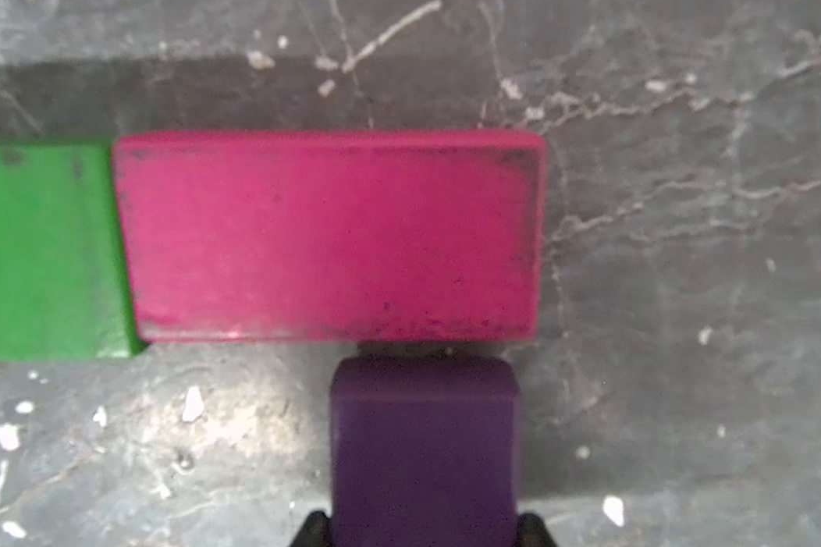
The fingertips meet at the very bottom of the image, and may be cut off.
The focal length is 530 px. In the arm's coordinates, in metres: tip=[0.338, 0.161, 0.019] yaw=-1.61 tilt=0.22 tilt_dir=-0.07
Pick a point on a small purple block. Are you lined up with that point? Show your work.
Small purple block: pixel (423, 415)
Going straight down, the gripper lands at: (433, 535)
Gap right in the picture ≈ -0.001 m
Gap up in the picture ≈ 0.028 m
Picture right, in the arm's axes = (cos(yaw), sin(yaw)) = (cos(-1.61), sin(-1.61)) = (-0.039, -0.999)
Picture up, in the arm's axes = (-sin(yaw), cos(yaw)) = (0.999, -0.039)
Move = gap right × picture right + gap up × picture up = -0.001 × (-0.039, -0.999) + 0.028 × (0.999, -0.039) = (0.028, 0.000) m
Target = tip + move = (0.338, 0.161) + (0.028, 0.000) = (0.366, 0.161) m
Distance to move = √(0.028² + 0.000²) = 0.028 m
Lined up (within 0.02 m)? 0.028 ≥ 0.02, so no
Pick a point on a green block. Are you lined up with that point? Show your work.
Green block: pixel (17, 217)
Going straight down, the gripper lands at: (433, 535)
Gap right in the picture ≈ -0.058 m
Gap up in the picture ≈ 0.057 m
Picture right, in the arm's axes = (cos(yaw), sin(yaw)) = (cos(-1.61), sin(-1.61)) = (-0.039, -0.999)
Picture up, in the arm's axes = (-sin(yaw), cos(yaw)) = (0.999, -0.039)
Move = gap right × picture right + gap up × picture up = -0.058 × (-0.039, -0.999) + 0.057 × (0.999, -0.039) = (0.059, 0.056) m
Target = tip + move = (0.338, 0.161) + (0.059, 0.056) = (0.397, 0.217) m
Distance to move = √(0.059² + 0.056²) = 0.081 m
Lined up (within 0.02 m)? 0.081 ≥ 0.02, so no
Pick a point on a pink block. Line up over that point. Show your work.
Pink block: pixel (356, 236)
Going straight down, the gripper lands at: (433, 535)
Gap right in the picture ≈ -0.011 m
Gap up in the picture ≈ 0.054 m
Picture right, in the arm's axes = (cos(yaw), sin(yaw)) = (cos(-1.61), sin(-1.61)) = (-0.039, -0.999)
Picture up, in the arm's axes = (-sin(yaw), cos(yaw)) = (0.999, -0.039)
Move = gap right × picture right + gap up × picture up = -0.011 × (-0.039, -0.999) + 0.054 × (0.999, -0.039) = (0.054, 0.009) m
Target = tip + move = (0.338, 0.161) + (0.054, 0.009) = (0.392, 0.170) m
Distance to move = √(0.054² + 0.009²) = 0.055 m
Lined up already (within 0.02 m)? 0.055 ≥ 0.02, so no
